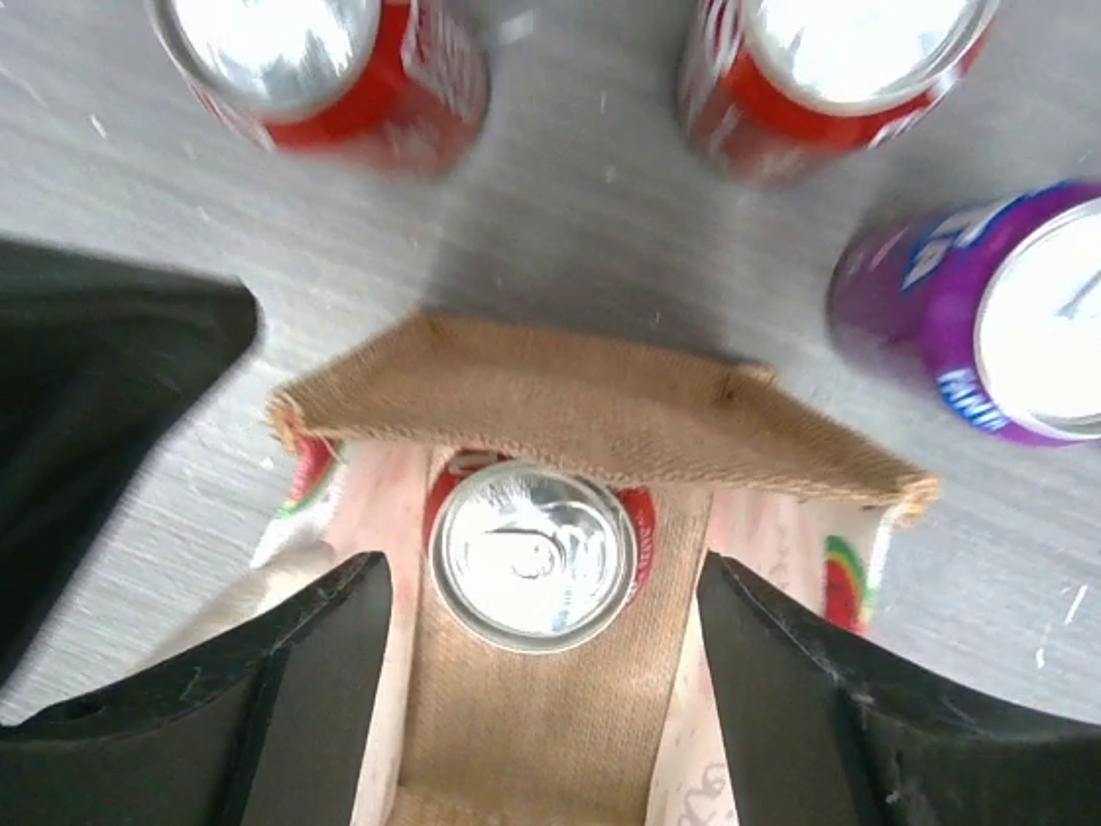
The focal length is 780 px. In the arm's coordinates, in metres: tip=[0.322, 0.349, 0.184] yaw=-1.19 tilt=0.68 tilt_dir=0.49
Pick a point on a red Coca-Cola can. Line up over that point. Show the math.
Red Coca-Cola can: pixel (378, 83)
Going straight down, the gripper lands at: (561, 515)
Offset right in the image ~ -0.043 m
Offset up in the image ~ 0.103 m
Image right, in the arm's axes = (cos(yaw), sin(yaw)) = (cos(-1.19), sin(-1.19)) = (0.372, -0.928)
Image up, in the arm's axes = (-sin(yaw), cos(yaw)) = (0.928, 0.372)
Move = offset right * image right + offset up * image up = -0.043 * (0.372, -0.928) + 0.103 * (0.928, 0.372) = (0.080, 0.078) m
Target = tip + move = (0.322, 0.349) + (0.080, 0.078) = (0.402, 0.427) m
Distance to move = sqrt(0.080**2 + 0.078**2) = 0.112 m
Lined up before moving (within 0.02 m)? 0.112 >= 0.02, so no
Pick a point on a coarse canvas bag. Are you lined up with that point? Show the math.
Coarse canvas bag: pixel (545, 797)
Going straight down, the gripper lands at: (561, 515)
Offset right in the image ~ -0.016 m
Offset up in the image ~ -0.159 m
Image right, in the arm's axes = (cos(yaw), sin(yaw)) = (cos(-1.19), sin(-1.19)) = (0.372, -0.928)
Image up, in the arm's axes = (-sin(yaw), cos(yaw)) = (0.928, 0.372)
Move = offset right * image right + offset up * image up = -0.016 * (0.372, -0.928) + (-0.159) * (0.928, 0.372) = (-0.154, -0.044) m
Target = tip + move = (0.322, 0.349) + (-0.154, -0.044) = (0.168, 0.305) m
Distance to move = sqrt((-0.154)**2 + (-0.044)**2) = 0.160 m
Lined up (within 0.02 m)? 0.160 >= 0.02, so no
